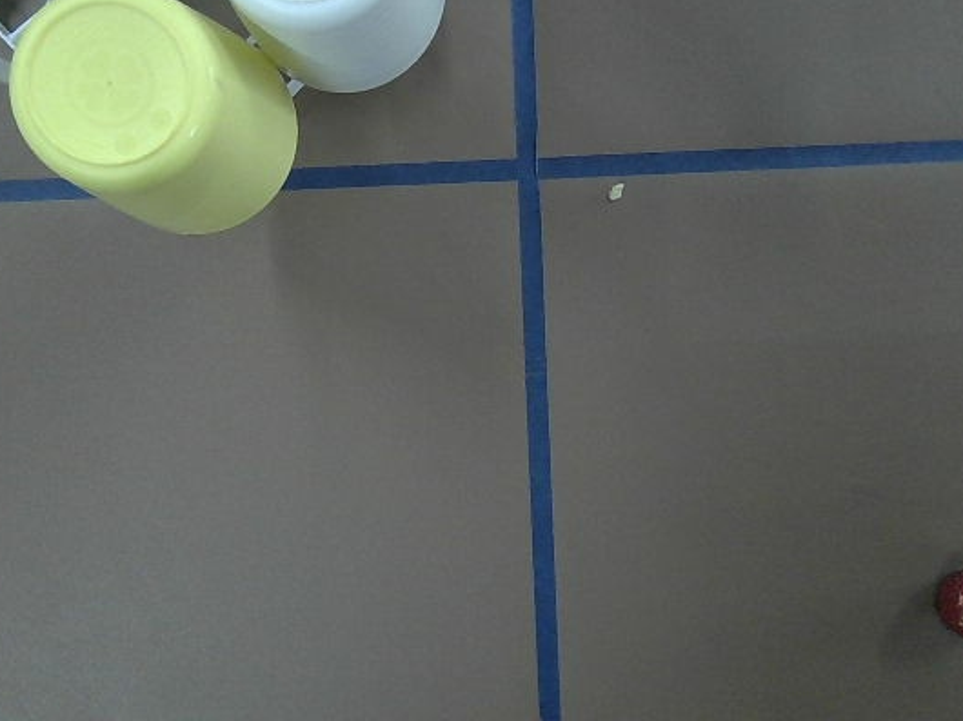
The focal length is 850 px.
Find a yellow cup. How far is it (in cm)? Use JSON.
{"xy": [140, 98], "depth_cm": 22.7}
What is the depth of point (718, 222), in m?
0.380
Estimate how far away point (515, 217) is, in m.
0.382
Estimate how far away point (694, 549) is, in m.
0.382
